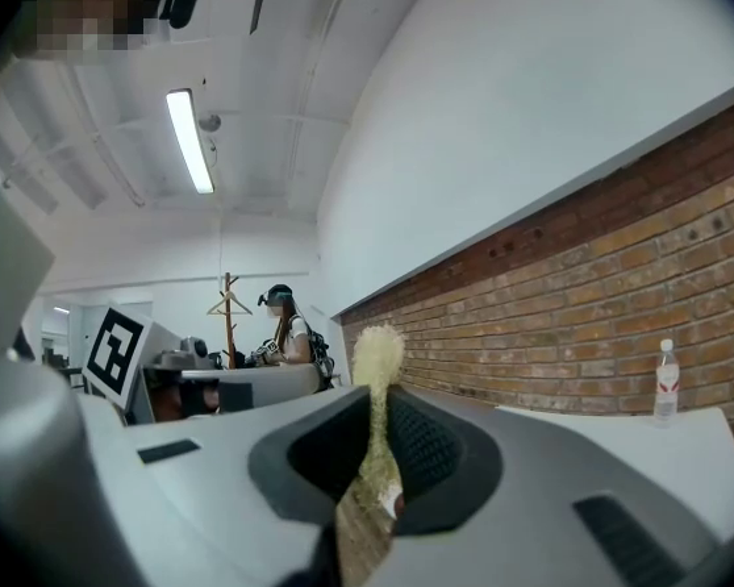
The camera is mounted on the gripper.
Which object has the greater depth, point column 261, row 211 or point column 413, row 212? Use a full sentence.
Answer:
Seen from the camera, of point column 261, row 211 and point column 413, row 212 the further one is point column 261, row 211.
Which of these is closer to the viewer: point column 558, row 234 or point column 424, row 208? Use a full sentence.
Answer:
For point column 558, row 234 versus point column 424, row 208, closer to the camera is point column 558, row 234.
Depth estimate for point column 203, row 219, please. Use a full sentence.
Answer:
Point column 203, row 219 lies at roughly 252.4 cm from the camera.
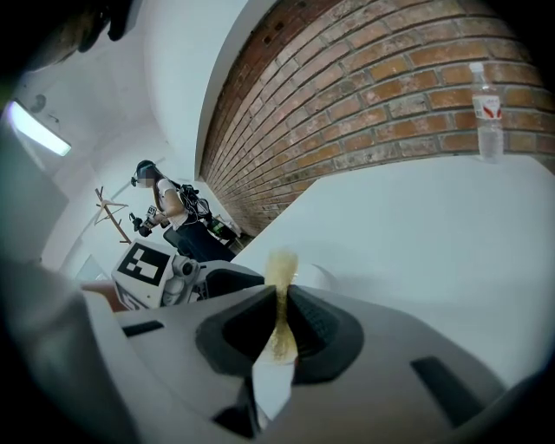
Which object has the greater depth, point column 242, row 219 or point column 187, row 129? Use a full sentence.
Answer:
Seen from the camera, of point column 242, row 219 and point column 187, row 129 the further one is point column 242, row 219.
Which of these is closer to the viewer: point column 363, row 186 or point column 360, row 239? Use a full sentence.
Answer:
For point column 363, row 186 versus point column 360, row 239, closer to the camera is point column 360, row 239.
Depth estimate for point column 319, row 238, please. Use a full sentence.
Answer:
Point column 319, row 238 lies at roughly 25.3 cm from the camera.
